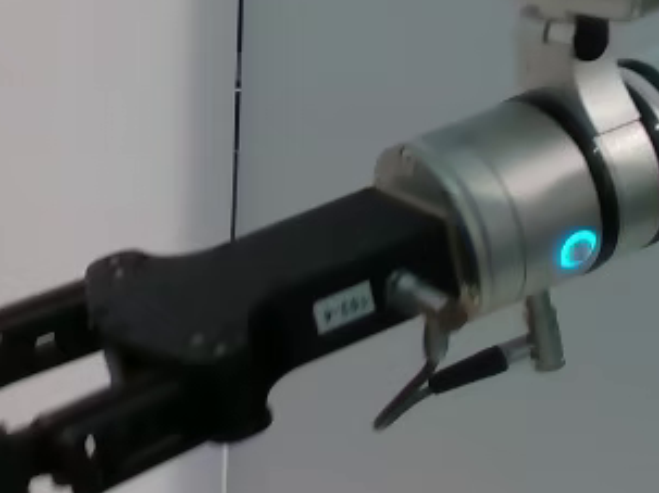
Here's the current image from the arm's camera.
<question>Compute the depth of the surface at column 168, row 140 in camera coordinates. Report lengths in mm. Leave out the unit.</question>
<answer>827</answer>
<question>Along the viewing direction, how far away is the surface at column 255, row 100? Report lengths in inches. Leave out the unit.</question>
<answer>35.6</answer>
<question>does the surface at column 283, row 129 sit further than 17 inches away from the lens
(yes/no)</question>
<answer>yes</answer>
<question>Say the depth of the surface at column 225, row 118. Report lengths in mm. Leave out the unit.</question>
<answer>893</answer>
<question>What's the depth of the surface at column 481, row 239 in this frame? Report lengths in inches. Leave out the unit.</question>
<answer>16.1</answer>
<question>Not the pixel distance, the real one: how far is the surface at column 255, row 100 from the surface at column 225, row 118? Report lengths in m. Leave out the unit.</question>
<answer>0.027</answer>
